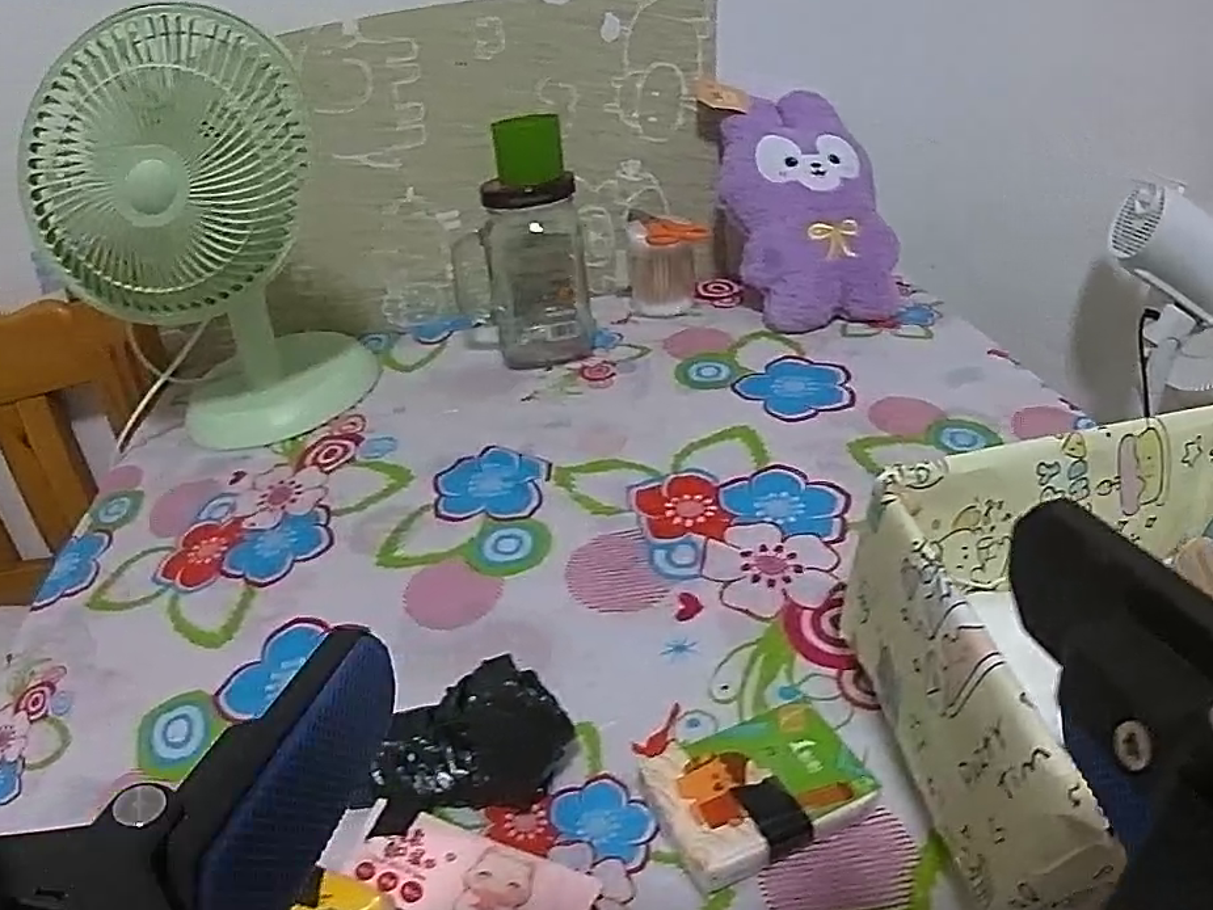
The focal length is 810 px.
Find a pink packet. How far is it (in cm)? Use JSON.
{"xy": [521, 906], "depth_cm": 23.2}
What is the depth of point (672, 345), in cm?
63.9
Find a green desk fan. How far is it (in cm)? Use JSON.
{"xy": [164, 137], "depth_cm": 37.9}
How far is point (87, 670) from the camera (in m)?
0.320
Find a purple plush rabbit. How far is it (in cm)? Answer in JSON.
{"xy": [797, 184], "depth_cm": 64.5}
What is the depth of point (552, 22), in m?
0.630
